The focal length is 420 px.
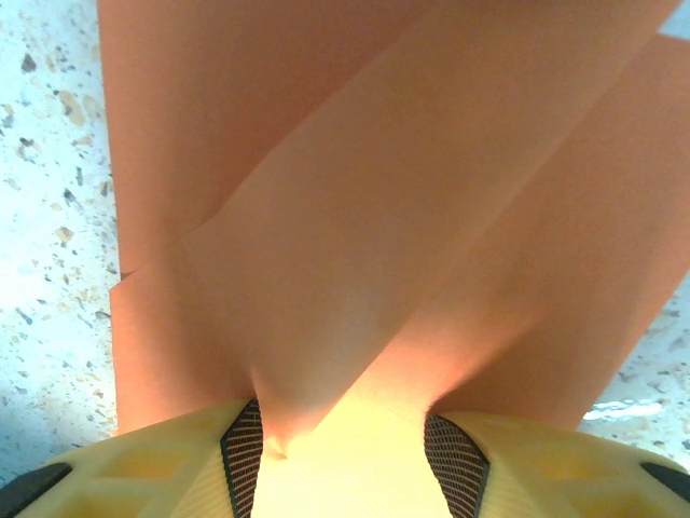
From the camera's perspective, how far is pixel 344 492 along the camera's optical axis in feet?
0.337

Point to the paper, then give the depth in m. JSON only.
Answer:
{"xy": [377, 194], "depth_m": 0.067}

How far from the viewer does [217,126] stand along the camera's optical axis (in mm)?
66

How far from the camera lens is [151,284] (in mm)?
83

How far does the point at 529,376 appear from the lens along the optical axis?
7.8 cm

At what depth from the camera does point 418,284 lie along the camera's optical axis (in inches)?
2.87

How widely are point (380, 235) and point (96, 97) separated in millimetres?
52

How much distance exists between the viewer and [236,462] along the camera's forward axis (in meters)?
0.078

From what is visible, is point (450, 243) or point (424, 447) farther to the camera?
point (424, 447)

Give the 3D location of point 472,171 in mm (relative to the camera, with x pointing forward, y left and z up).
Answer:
(63, -19, 14)

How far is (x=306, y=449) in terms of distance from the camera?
0.321ft

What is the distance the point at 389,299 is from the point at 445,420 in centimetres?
2.8

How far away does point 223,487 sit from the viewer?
71 millimetres

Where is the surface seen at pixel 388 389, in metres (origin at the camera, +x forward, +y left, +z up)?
(0.085, -0.009, -0.025)

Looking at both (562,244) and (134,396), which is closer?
(562,244)

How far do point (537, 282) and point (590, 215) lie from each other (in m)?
0.013

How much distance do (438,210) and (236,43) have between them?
3.9cm
